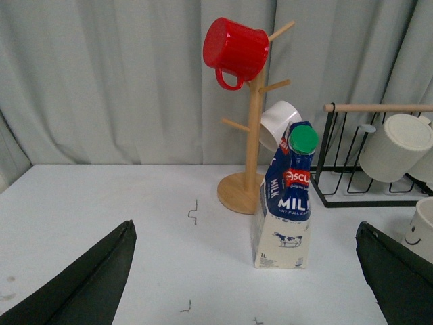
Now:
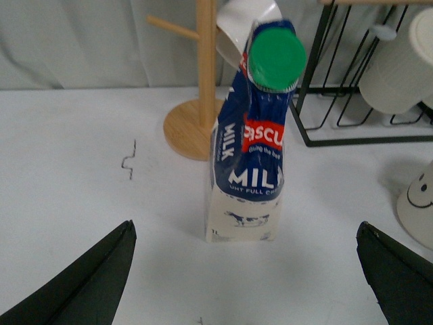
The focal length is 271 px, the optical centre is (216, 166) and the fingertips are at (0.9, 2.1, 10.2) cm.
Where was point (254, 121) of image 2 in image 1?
[293, 170]
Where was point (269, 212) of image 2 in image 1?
[302, 233]
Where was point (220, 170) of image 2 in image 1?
[271, 203]
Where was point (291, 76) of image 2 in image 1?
[311, 146]
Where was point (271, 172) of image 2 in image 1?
[303, 200]
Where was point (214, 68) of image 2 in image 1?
[257, 150]
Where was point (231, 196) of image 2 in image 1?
[279, 218]
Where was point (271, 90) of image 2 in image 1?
[302, 153]
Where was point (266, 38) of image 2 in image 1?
[298, 129]
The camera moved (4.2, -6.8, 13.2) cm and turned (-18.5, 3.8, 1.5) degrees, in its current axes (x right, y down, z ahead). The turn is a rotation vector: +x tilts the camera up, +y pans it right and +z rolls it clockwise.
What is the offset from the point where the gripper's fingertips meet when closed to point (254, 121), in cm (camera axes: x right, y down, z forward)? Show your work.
Same point in image 1: (293, 170)
Lens distortion: small
With the camera's turn undone = (293, 170) rotated by (18.5, -3.8, -1.5) degrees = (276, 79)
Shift in y = 79 - 121 = -42 px
Pixels from centre = 79 - 166 = -87 px
Depth = (focal length * move down - pixels from centre * move ahead) / shift = (271 * (-6.8) - (-87) * 13.2) / (-42) = (-1842.8 - (-1148.4)) / (-42) = -694.4 / (-42) = 16.5 cm
Right of the camera = (x - centre x) * depth / focal length = (254 - 216) * 16.5 / 271 = 2.3 cm
Down from the camera = (y - centre y) * depth / focal length = (121 - 166) * 16.5 / 271 = -2.7 cm
From the fingertips = (right, down, depth) - fingertips = (2.3, -2.7, 16.5) - (0.9, 2.1, 10.2) = (1.4, -4.8, 6.3) cm
Between the fingers? no
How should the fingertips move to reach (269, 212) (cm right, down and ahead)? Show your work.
Same point in image 1: (302, 233)
Lens distortion: small
With the camera's turn undone = (302, 233) rotated by (18.5, -3.8, -1.5) degrees = (281, 142)
Shift in y = 142 - 212 = -70 px
Pixels from centre = 142 - 166 = -24 px
Depth = (focal length * move down - pixels from centre * move ahead) / shift = (271 * (-6.8) - (-24) * 13.2) / (-70) = (-1842.8 - (-316.8)) / (-70) = -1526 / (-70) = 21.8 cm
Right of the camera = (x - centre x) * depth / focal length = (269 - 216) * 21.8 / 271 = 4.3 cm
Down from the camera = (y - centre y) * depth / focal length = (212 - 166) * 21.8 / 271 = 3.7 cm
From the fingertips = (right, down, depth) - fingertips = (4.3, 3.7, 21.8) - (0.9, 2.1, 10.2) = (3.4, 1.6, 11.6) cm
Between the fingers? no
